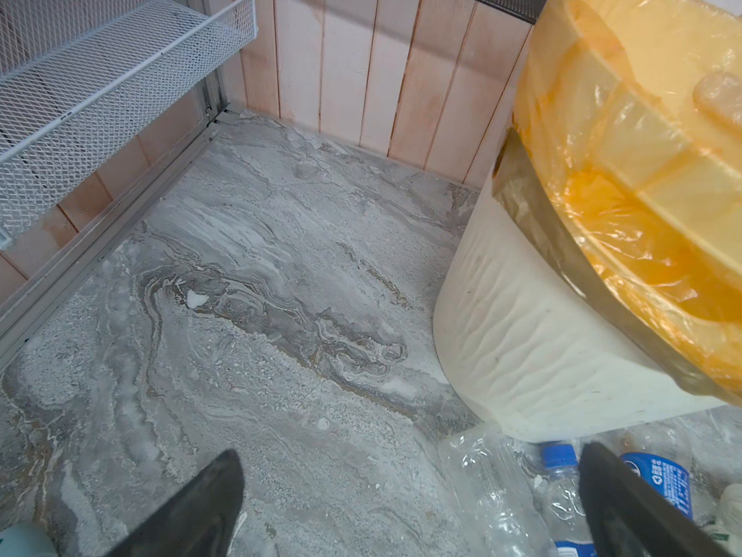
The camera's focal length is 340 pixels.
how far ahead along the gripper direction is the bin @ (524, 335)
13.1 cm
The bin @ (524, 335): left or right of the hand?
right
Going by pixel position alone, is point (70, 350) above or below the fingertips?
above
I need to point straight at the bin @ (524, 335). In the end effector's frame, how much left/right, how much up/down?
8.1 cm to the right and 5.7 cm down
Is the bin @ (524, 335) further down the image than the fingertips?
no
